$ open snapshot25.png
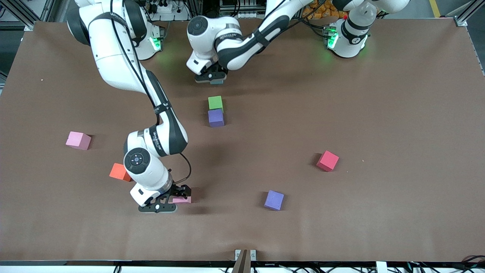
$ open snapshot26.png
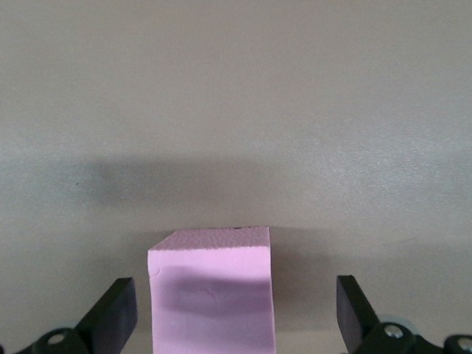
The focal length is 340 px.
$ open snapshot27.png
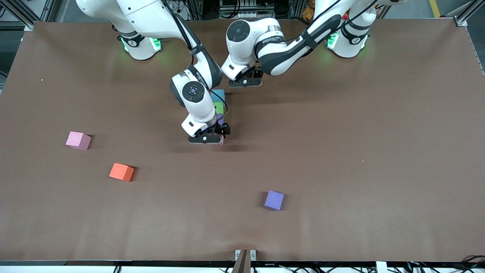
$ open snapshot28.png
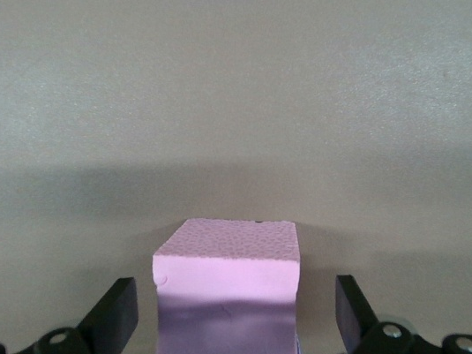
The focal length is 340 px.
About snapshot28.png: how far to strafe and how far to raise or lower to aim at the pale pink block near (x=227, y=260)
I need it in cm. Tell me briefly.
Translate 0.1 cm left and 2.6 cm up.

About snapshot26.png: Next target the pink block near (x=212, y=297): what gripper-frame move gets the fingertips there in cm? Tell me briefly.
Shift 1.1 cm left, 0.5 cm down and 0.6 cm back.

